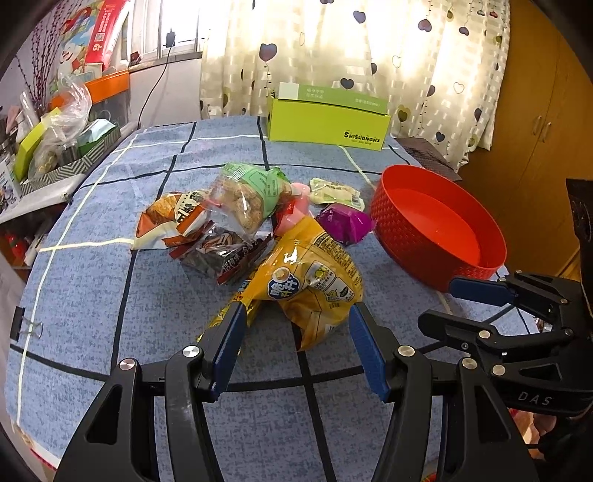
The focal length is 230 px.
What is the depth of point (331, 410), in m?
0.137
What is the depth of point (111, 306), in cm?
16.3
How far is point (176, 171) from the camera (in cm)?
32.2
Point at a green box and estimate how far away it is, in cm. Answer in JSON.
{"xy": [303, 112], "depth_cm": 40.5}
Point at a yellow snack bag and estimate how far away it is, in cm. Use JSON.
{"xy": [315, 281], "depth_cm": 15.5}
